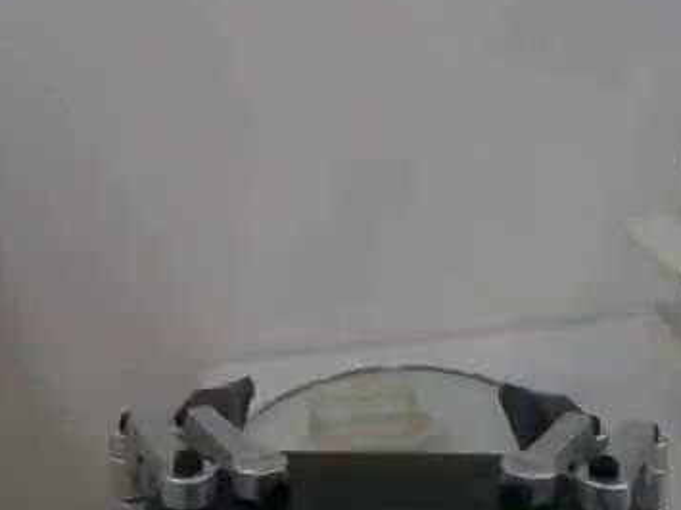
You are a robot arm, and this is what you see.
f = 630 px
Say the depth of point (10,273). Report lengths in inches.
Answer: 29.1in
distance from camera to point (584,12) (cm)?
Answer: 55.8cm
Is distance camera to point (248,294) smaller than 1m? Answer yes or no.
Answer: yes
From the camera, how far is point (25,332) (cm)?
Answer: 76.7cm
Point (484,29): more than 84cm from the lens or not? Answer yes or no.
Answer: no
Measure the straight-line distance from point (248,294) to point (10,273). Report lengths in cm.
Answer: 28.5cm
